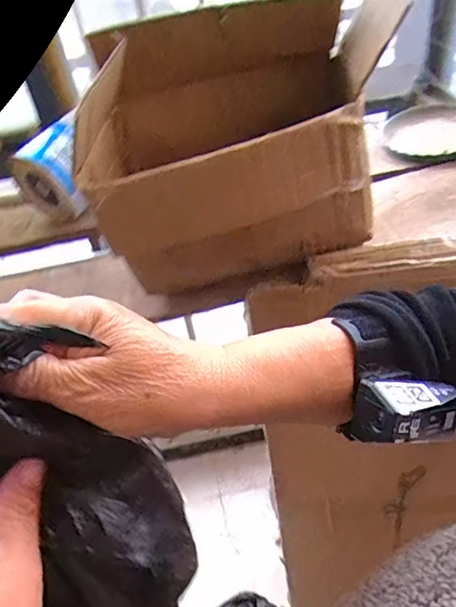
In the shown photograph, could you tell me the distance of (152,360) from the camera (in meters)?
0.242

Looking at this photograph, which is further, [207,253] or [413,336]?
[207,253]

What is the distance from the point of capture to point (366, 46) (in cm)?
47.9

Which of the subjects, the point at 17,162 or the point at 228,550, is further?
the point at 228,550

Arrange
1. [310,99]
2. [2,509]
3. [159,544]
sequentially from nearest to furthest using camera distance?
[2,509] < [159,544] < [310,99]

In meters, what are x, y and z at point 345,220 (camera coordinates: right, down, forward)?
(0.130, -0.092, 0.530)

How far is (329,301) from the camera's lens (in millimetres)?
575

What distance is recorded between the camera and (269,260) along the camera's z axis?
1.817ft

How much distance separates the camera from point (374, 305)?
309mm

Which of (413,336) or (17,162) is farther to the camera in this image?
(17,162)

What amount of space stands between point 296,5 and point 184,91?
0.155 m

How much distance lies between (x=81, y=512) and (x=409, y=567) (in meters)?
0.167

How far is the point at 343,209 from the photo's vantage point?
1.699 ft

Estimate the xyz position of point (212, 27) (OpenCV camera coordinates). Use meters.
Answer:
(-0.017, -0.297, 0.510)

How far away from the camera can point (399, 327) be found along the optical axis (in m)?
0.295

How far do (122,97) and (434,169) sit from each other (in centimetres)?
44.5

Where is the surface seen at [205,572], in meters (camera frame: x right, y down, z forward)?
(-0.058, 0.706, 1.290)

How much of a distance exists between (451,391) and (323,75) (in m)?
0.445

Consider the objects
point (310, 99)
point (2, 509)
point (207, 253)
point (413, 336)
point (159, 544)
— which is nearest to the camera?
point (2, 509)

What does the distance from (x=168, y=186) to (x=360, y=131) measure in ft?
0.637

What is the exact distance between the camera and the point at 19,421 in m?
0.229

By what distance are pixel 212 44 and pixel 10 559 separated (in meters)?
0.509

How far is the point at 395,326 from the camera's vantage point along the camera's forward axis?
295mm
